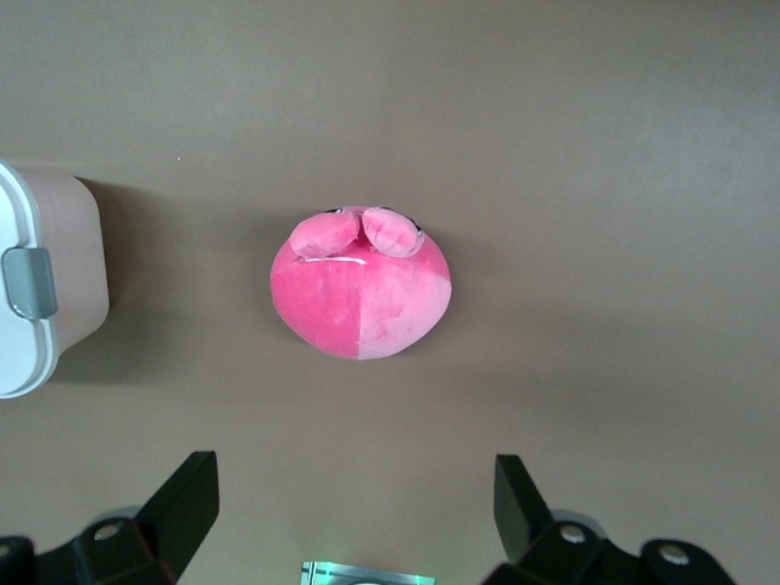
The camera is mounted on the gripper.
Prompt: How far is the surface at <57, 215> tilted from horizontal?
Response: 77°.

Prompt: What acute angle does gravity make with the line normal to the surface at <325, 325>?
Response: 24°.

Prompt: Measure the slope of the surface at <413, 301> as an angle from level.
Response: 32°.

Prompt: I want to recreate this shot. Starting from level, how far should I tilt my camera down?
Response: 75°.

